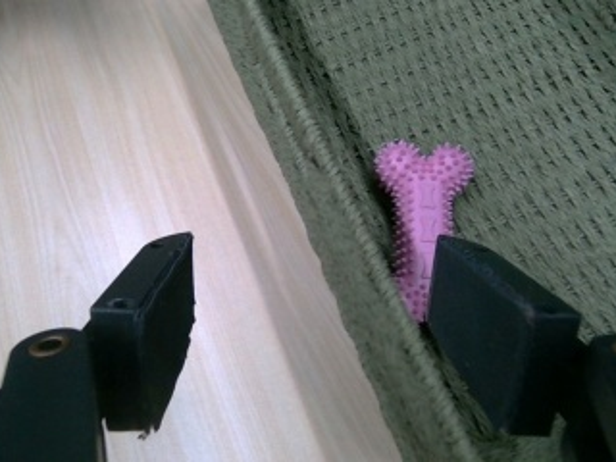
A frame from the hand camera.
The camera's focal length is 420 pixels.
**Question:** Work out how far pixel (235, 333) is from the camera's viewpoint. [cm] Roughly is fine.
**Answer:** 26

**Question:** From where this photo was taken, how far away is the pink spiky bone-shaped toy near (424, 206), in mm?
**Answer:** 247

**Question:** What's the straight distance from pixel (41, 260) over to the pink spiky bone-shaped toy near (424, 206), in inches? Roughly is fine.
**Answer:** 10

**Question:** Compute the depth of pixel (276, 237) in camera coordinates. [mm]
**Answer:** 278

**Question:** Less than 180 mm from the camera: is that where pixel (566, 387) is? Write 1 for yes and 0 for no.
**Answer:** 1

